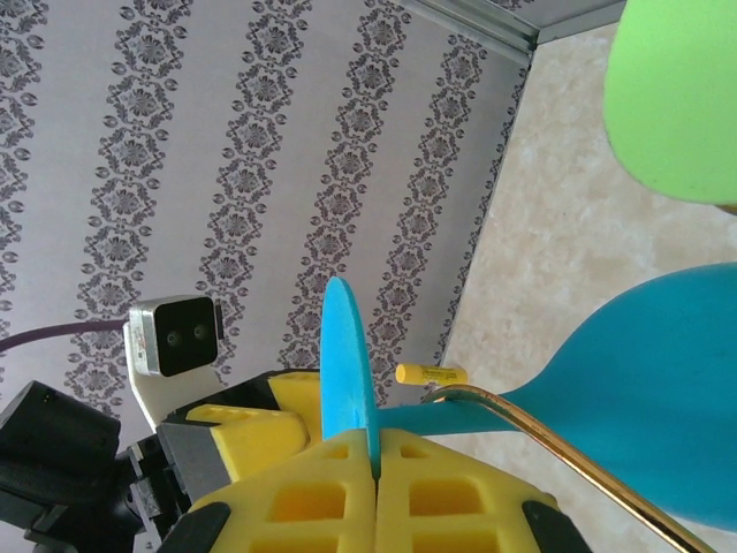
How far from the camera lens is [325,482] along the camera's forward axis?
0.070 m

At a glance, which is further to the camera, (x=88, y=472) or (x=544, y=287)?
(x=544, y=287)

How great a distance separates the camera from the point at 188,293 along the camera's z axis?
60.8 centimetres

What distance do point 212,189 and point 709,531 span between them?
0.610m

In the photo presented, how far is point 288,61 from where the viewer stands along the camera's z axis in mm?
578

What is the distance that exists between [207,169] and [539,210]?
1.392ft

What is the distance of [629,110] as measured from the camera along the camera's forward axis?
0.300ft

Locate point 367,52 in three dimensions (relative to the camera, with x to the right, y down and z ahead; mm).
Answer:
(-1, -310, 611)

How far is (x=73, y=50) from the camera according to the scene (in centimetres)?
49.3

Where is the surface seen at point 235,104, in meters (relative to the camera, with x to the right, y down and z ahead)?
(-0.168, -0.223, 0.569)

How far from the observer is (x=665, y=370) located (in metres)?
0.115

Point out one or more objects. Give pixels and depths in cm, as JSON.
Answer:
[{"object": "gold curl", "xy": [553, 444], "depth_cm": 9.1}]

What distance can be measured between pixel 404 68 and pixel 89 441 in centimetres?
58.2

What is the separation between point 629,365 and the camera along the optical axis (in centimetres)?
11.8

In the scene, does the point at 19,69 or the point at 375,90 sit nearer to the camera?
the point at 19,69

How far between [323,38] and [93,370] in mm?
527

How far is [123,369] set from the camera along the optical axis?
60.4 centimetres

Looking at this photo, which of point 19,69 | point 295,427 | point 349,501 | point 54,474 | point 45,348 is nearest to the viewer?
point 349,501
